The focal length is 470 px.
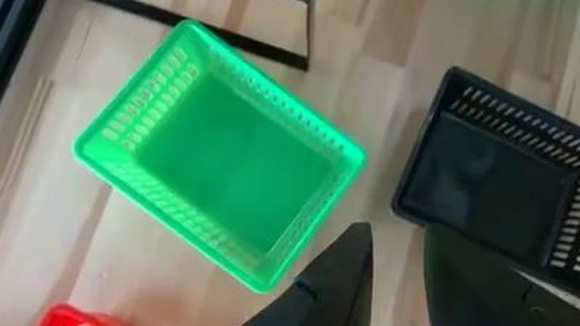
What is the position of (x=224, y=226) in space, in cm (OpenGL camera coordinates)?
(-4.7, -4.7, -35.7)

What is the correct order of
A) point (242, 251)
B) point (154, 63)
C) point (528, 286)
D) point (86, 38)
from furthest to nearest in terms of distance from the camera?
point (86, 38), point (242, 251), point (154, 63), point (528, 286)

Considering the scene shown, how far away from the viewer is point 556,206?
1.161ft

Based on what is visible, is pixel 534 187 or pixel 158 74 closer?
pixel 158 74

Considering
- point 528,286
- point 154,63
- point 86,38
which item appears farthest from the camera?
point 86,38

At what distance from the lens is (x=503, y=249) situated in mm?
350

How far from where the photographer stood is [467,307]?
71mm

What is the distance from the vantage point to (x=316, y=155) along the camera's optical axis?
1.181 feet

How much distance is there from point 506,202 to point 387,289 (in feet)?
0.39

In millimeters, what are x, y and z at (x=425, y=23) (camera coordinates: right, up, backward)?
(112, 115, -376)

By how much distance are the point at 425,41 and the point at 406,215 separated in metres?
0.15

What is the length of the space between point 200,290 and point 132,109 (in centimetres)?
13.6

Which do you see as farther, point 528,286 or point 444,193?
point 444,193

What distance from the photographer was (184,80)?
1.180ft

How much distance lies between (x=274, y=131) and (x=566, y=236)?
24.0cm

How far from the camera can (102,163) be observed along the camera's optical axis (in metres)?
0.32

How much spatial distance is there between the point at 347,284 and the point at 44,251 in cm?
34.0

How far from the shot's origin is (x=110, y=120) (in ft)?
1.04

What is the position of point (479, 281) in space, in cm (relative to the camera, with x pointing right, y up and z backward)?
(3.0, -1.9, -7.1)

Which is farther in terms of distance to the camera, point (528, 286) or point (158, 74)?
point (158, 74)

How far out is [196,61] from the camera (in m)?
0.35

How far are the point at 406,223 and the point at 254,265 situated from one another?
11.9cm

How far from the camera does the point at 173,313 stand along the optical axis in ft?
1.15
